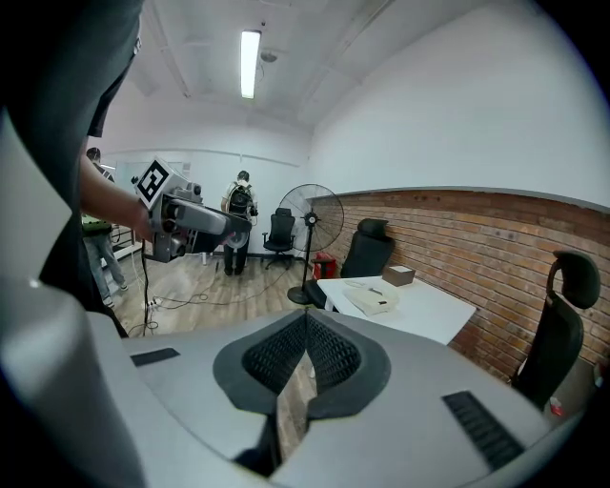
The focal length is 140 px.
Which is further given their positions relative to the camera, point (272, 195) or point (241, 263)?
point (272, 195)

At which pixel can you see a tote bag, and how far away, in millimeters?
(373,297), 548 millimeters

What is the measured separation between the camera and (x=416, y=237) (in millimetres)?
1001

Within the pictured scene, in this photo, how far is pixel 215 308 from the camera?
1372mm

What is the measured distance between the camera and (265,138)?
2.67m

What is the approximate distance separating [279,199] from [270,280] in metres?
1.77

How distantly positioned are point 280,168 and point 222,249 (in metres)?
2.17

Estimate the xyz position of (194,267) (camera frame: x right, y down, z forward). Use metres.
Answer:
(-1.960, 0.483, 2.156)

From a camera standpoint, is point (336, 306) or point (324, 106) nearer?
point (336, 306)

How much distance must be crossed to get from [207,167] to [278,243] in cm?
217.6

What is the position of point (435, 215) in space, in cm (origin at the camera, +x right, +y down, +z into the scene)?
(96.8, -18.2, 85.9)

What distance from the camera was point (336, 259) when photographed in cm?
209.8

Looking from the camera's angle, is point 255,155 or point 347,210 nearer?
point 347,210

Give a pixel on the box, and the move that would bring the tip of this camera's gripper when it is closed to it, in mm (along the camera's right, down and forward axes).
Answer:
[397,275], offset (581, 171, 690)

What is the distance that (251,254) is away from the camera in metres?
3.12

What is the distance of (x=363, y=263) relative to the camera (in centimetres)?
133.7

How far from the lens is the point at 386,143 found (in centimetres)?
112.2

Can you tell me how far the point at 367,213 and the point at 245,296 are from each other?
1.82 m

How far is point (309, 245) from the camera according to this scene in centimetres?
179.8
